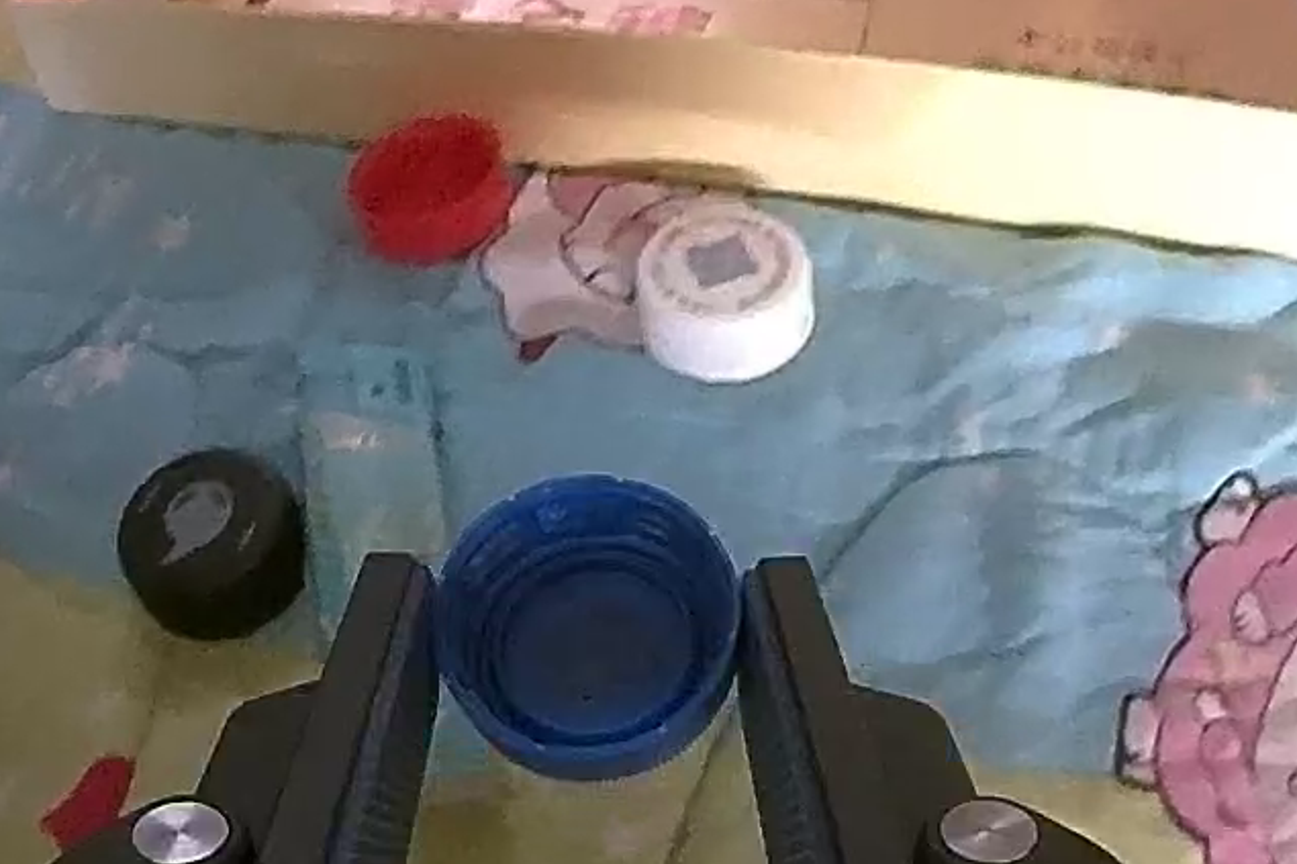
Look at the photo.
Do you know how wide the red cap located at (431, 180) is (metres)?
I'd put it at 0.030 m.
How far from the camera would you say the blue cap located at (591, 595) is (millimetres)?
Roughly 125 mm from the viewpoint.
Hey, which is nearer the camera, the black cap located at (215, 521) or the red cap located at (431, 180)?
The black cap is closest.
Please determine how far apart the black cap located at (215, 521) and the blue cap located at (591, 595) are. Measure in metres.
About 0.080 m, straight-line.
